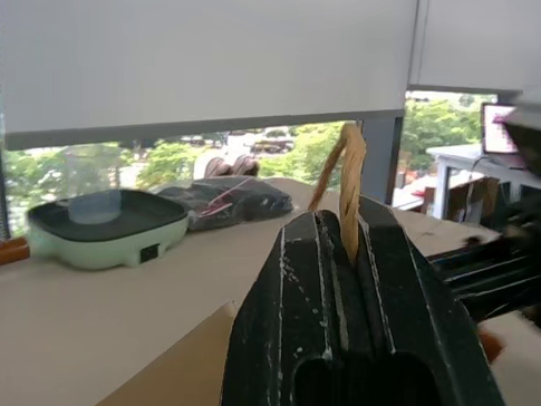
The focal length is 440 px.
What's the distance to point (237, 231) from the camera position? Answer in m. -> 0.684 m
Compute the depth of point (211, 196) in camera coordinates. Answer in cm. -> 69.3 cm
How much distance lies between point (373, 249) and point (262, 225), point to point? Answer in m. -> 0.639 m
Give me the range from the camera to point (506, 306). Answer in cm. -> 17.5 cm
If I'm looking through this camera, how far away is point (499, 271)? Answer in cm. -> 17.8 cm
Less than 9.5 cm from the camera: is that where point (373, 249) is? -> yes
